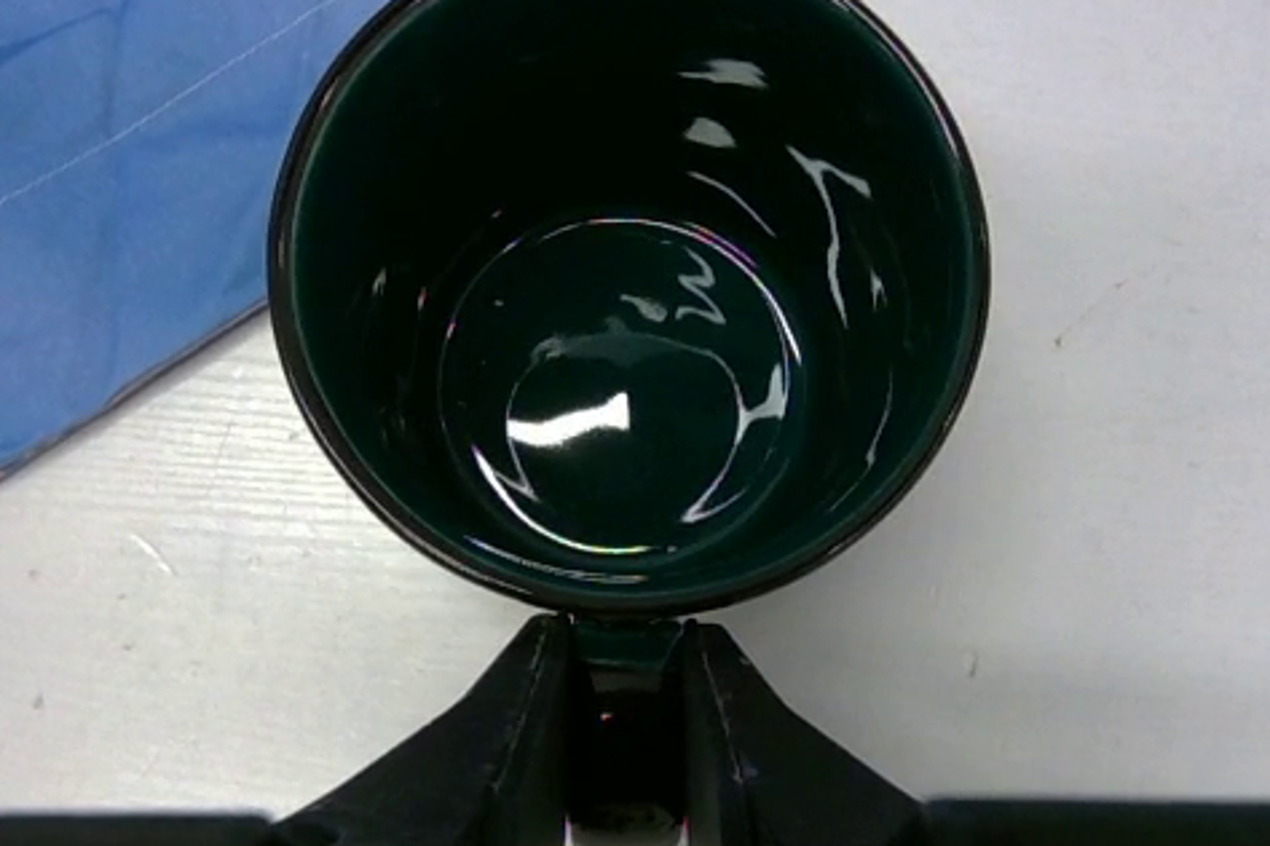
true width of the dark green mug: 3.5 in.
the dark green mug range from camera: 7.3 in.
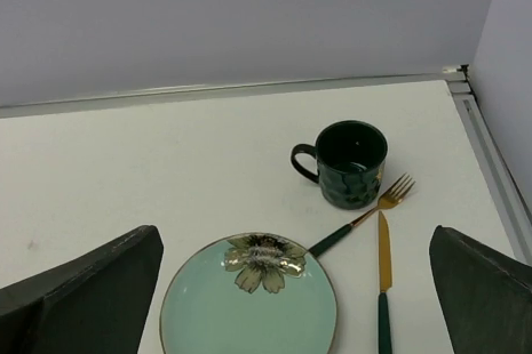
true width of the dark mug: 4.0 in.
the dark mug range from camera: 23.6 in.
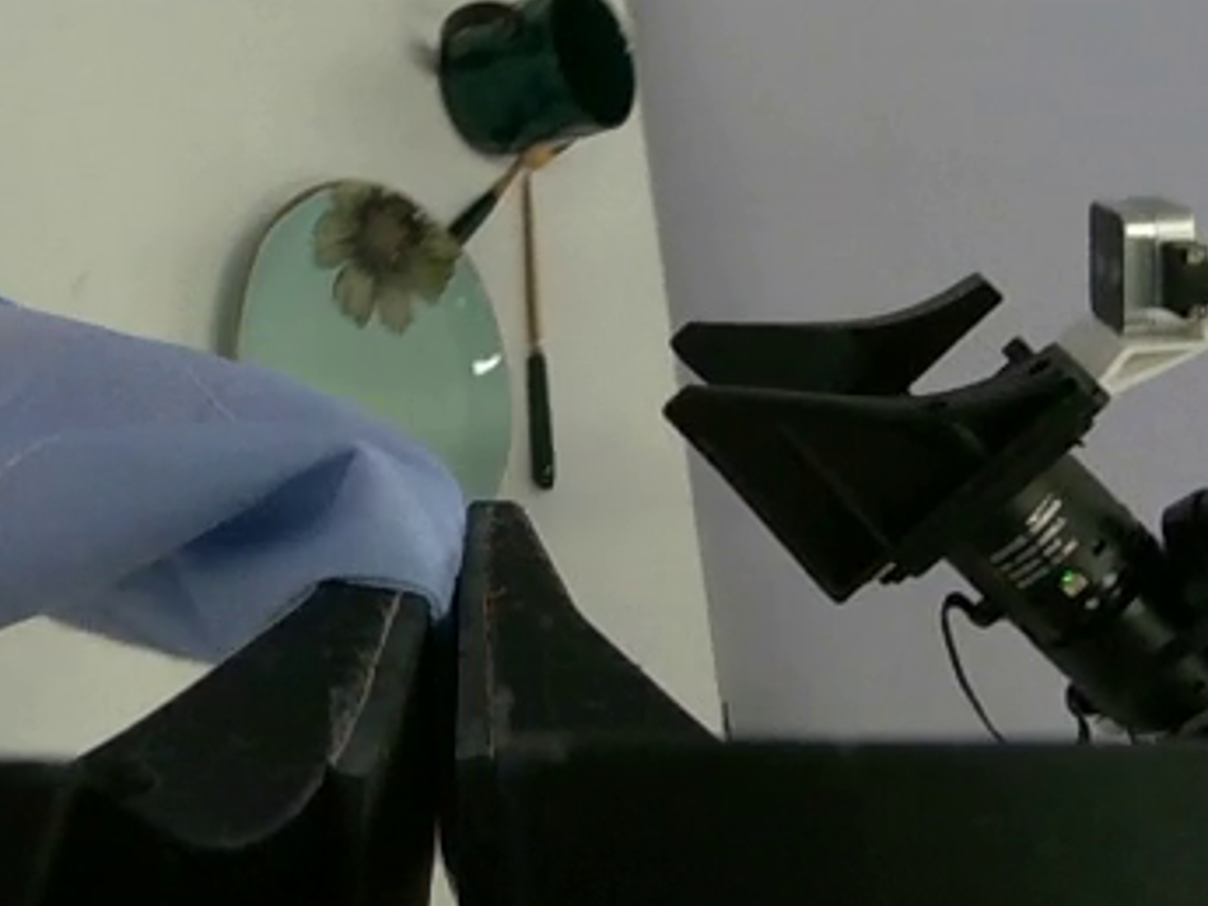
the dark mug range from camera: 29.7 in.
